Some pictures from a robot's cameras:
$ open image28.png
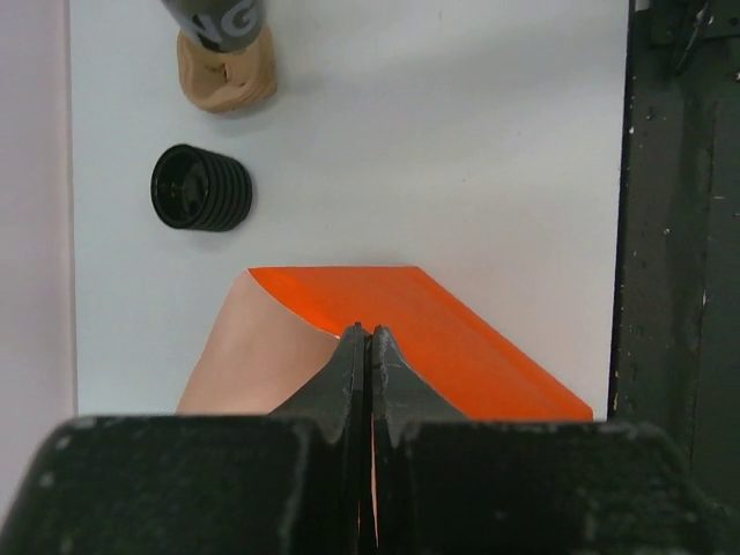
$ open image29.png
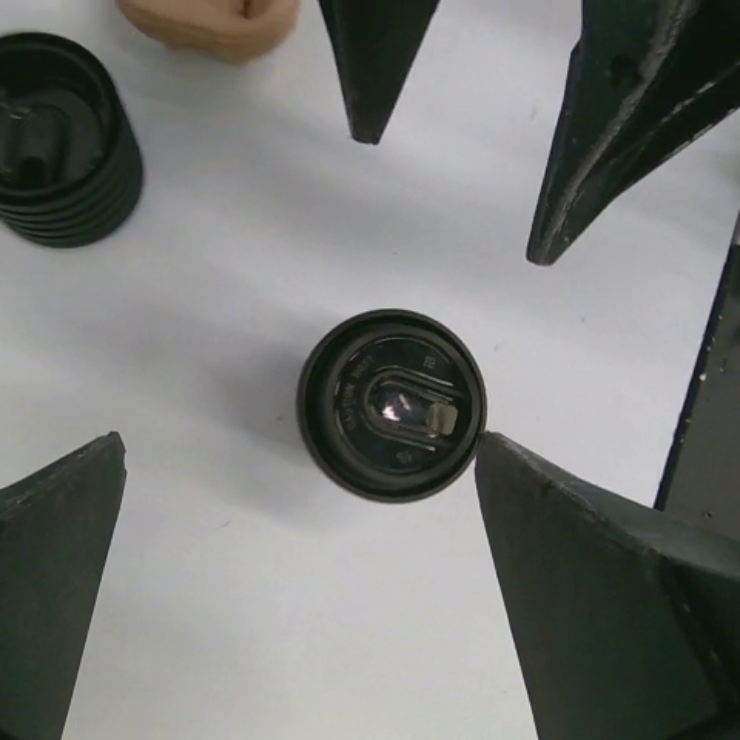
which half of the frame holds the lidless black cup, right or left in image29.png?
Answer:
left
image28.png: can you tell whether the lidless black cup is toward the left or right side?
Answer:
left
